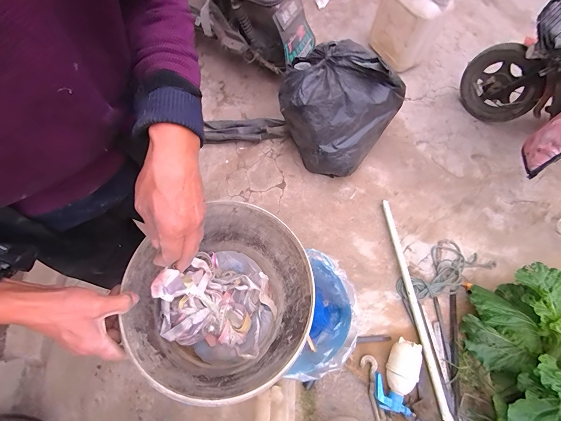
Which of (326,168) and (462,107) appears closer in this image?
(326,168)

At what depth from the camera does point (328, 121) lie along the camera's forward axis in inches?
48.12

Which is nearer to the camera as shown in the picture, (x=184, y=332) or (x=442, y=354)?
(x=184, y=332)

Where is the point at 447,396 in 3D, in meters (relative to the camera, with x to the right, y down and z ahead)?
(0.621, 0.689, 1.043)

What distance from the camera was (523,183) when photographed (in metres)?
1.427

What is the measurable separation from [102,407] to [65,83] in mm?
1246

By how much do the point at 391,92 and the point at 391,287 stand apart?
0.856 metres

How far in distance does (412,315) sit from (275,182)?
2.872 feet

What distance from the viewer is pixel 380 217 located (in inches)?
53.93

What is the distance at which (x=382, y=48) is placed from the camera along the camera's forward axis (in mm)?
1799

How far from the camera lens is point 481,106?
5.188 feet

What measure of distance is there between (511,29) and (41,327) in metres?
2.648

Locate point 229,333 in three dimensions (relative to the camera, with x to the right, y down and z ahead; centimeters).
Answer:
(-10.7, 25.8, 58.9)

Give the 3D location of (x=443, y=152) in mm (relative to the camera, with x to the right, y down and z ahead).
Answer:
(899, -317, 1549)

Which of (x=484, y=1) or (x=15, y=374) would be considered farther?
(x=484, y=1)

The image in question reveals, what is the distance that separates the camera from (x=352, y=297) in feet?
3.043

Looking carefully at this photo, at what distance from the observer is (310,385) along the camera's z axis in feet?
3.545

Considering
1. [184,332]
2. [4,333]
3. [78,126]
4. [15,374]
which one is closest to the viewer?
[78,126]

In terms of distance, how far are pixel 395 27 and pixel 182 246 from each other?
1.865m

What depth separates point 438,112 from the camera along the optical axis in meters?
1.656

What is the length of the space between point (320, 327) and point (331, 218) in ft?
1.881

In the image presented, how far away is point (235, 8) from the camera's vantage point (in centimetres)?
139.7

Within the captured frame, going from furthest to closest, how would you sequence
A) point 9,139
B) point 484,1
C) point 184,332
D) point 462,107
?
point 484,1 → point 462,107 → point 184,332 → point 9,139
